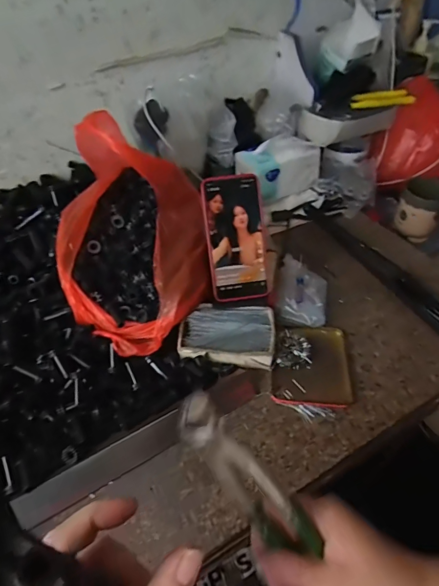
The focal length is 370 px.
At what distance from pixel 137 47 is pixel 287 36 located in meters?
0.318

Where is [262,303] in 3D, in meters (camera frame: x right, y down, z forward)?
(0.062, 0.015, 0.532)

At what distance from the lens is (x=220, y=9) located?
0.689 meters

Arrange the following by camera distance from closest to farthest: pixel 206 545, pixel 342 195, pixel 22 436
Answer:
pixel 206 545 < pixel 22 436 < pixel 342 195

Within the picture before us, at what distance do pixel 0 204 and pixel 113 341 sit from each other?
0.406 meters

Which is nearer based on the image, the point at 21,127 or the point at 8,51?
the point at 8,51

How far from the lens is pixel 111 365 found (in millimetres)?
467

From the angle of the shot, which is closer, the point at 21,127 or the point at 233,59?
the point at 21,127

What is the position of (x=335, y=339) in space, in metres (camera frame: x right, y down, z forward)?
(0.165, 0.067, 0.526)

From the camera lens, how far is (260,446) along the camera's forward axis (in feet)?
1.422

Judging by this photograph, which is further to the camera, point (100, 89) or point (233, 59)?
point (233, 59)

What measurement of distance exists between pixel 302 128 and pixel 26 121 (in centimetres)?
53.2

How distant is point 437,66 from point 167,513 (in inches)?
48.01

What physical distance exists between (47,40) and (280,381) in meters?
0.633

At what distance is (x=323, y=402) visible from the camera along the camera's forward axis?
1.531 ft

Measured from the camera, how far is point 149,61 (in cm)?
67.0

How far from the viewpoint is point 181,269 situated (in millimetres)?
488

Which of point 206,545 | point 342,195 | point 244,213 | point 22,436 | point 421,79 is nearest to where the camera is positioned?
point 206,545

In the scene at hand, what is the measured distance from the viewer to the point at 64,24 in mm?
581

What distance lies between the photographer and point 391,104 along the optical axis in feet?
2.439

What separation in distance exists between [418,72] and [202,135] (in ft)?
1.841

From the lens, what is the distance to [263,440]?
43.6 centimetres

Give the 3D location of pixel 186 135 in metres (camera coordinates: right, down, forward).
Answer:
(-0.060, -0.288, 0.675)
